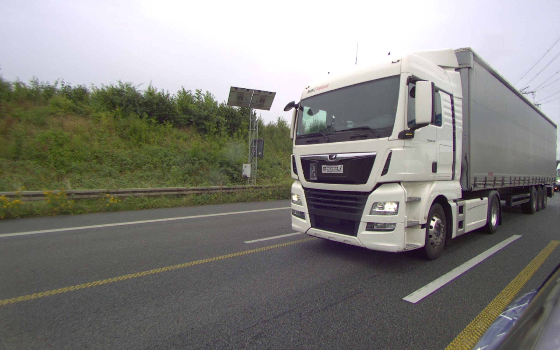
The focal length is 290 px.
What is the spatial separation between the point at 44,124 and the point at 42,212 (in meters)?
9.63

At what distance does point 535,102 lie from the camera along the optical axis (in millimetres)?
10190

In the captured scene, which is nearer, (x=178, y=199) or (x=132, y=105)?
(x=178, y=199)

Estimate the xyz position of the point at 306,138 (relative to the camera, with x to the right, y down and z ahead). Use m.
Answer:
(0.61, -0.63, 5.78)

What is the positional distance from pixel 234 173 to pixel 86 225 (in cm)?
1113

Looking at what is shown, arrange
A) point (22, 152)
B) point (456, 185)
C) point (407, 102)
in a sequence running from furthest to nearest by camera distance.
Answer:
point (22, 152) → point (456, 185) → point (407, 102)

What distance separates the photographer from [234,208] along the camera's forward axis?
1139 centimetres

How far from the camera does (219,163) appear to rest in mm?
19189

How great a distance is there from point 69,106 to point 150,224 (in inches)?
567

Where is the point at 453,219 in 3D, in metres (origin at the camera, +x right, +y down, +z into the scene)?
(3.40, 0.88, 5.57)

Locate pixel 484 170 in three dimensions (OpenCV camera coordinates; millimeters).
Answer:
(4742, -33, 6579)

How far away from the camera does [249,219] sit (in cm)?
892

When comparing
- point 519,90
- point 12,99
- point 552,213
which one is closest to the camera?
point 519,90

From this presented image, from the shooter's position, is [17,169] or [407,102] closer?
[407,102]

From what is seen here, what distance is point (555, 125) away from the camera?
13.6 m

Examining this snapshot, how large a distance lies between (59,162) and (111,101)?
25.8 feet

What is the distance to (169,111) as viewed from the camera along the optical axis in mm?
21933

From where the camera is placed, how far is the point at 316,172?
5444 millimetres

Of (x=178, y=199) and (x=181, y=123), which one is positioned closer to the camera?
(x=178, y=199)

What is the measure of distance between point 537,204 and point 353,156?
1095cm

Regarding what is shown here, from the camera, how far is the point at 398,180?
434 centimetres

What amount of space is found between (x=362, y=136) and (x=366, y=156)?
325mm

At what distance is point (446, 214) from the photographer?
528 cm
